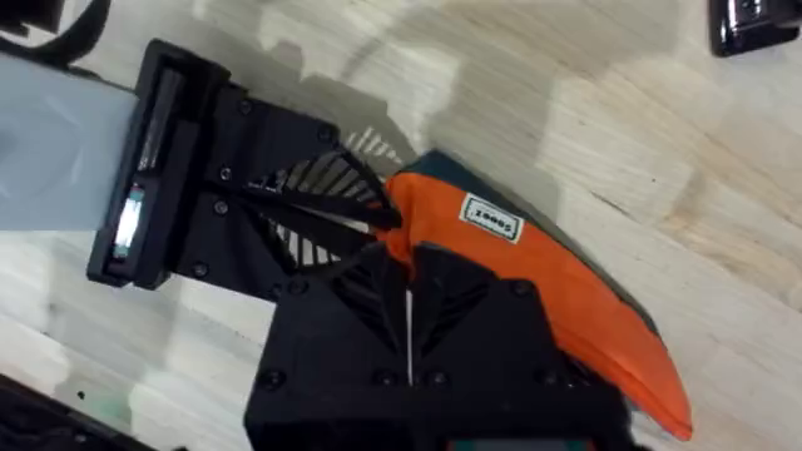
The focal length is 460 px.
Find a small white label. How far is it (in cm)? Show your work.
Location: (480, 213)
Edge pixels: (463, 205), (520, 231)
Size in pixels = sqrt((520 - 463)^2 + (231 - 205)^2) = 63 px
Physical size ≈ 3.7 cm
Depth = focal length * physical size / size in pixels = 460 * 3.7 / 63 = 27.0 cm
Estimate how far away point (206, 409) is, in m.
0.386
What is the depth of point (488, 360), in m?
0.117
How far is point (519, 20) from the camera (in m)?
0.274
